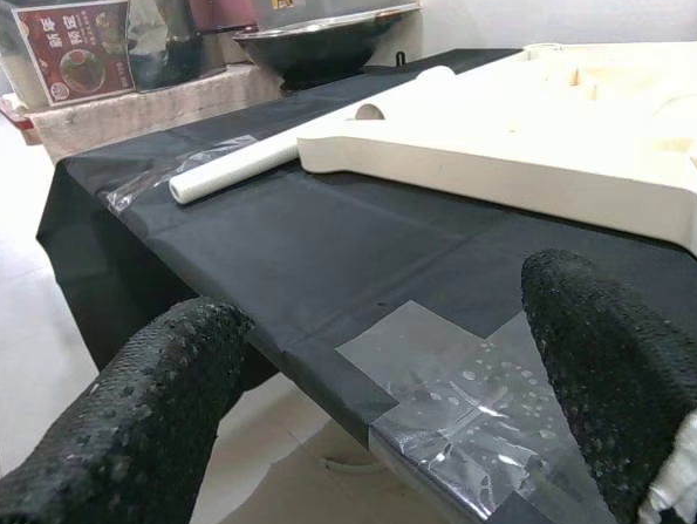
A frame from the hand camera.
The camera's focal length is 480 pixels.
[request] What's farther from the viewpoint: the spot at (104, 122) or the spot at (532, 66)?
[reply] the spot at (104, 122)
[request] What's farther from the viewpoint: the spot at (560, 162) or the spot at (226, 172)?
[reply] the spot at (226, 172)
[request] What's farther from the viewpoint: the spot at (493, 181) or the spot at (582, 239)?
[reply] the spot at (493, 181)
